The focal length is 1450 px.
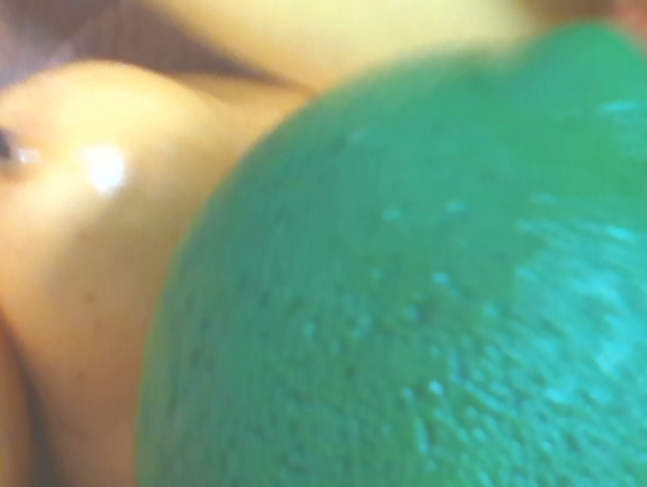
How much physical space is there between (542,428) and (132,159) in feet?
0.242

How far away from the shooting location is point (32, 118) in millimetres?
182

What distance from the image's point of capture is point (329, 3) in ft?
0.640

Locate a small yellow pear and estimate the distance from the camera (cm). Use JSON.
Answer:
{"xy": [92, 238], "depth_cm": 17.9}

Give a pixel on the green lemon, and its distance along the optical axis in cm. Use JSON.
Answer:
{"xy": [454, 392], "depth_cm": 12.6}

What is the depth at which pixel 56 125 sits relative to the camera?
0.181 metres

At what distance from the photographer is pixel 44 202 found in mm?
179

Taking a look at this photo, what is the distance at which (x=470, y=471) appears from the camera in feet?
0.412

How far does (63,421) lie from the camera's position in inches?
7.48

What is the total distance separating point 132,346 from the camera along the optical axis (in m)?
0.182

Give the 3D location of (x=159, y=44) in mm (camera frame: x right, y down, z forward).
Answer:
(-25, -31, 226)

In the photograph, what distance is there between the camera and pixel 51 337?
0.183m

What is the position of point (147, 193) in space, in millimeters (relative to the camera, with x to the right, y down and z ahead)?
(-21, -6, 180)
